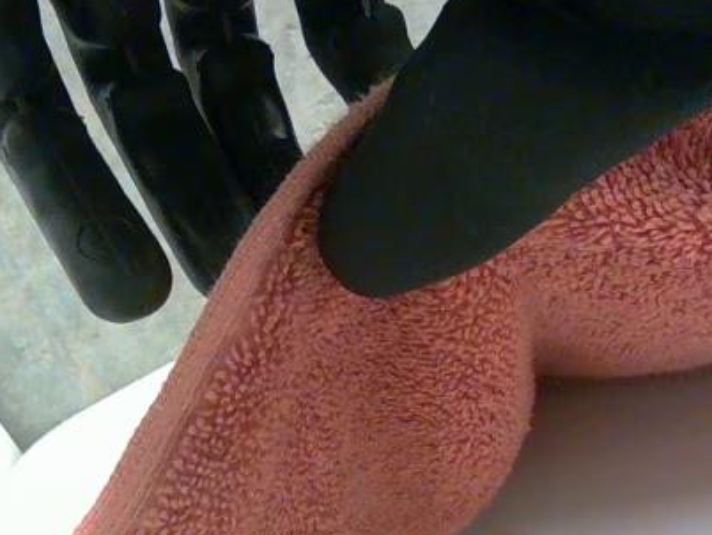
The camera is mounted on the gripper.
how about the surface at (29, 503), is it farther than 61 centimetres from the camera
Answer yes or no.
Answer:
no
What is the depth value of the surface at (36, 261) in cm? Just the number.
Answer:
60.6
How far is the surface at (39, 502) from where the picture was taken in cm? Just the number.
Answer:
46.7
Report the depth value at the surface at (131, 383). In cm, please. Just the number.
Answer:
64.0
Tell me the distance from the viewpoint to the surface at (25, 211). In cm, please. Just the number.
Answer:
59.7
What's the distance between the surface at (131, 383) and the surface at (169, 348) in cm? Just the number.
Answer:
4.9
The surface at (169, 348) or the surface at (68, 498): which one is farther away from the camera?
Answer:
surface at (169, 348)
